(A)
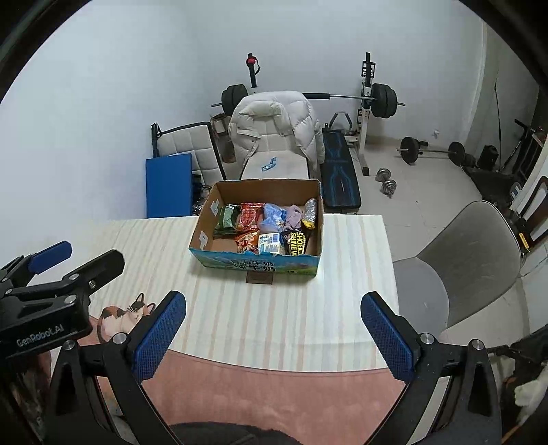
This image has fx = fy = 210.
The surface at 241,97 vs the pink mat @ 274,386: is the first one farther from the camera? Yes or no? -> Yes
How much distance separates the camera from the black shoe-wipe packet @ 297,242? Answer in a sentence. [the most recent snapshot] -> That's 56.1 centimeters.
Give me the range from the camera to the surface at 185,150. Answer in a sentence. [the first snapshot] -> I'd estimate 110.6 centimeters.
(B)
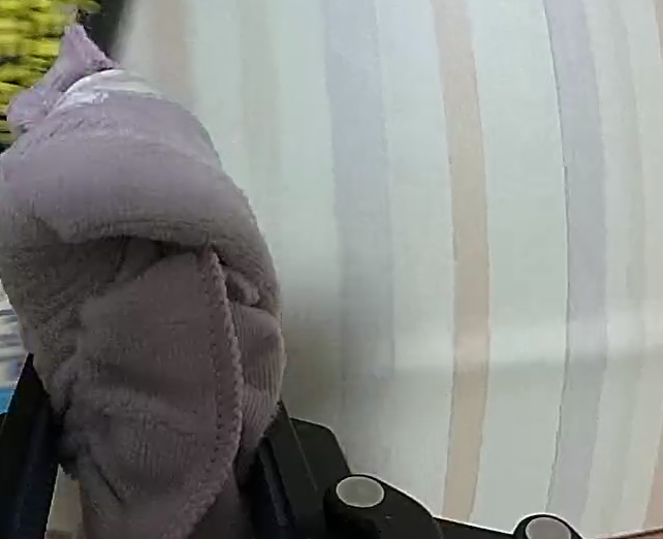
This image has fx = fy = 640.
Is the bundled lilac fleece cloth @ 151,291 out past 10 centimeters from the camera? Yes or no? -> No
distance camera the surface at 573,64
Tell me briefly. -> Somewhere near 20.0 centimeters.
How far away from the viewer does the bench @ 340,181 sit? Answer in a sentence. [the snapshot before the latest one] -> It's about 154.1 centimeters away.
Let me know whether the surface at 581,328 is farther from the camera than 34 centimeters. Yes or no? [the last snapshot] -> No
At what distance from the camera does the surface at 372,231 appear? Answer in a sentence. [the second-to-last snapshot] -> That's 59.5 centimeters.
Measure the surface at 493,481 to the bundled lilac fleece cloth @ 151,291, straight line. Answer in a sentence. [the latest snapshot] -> My estimate is 17.5 centimeters.
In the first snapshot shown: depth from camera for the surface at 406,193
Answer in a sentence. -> Its depth is about 157.1 centimeters.
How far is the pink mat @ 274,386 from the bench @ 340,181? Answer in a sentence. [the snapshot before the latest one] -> My estimate is 146.9 centimeters.
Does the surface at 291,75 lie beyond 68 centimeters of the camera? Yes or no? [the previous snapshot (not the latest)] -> Yes
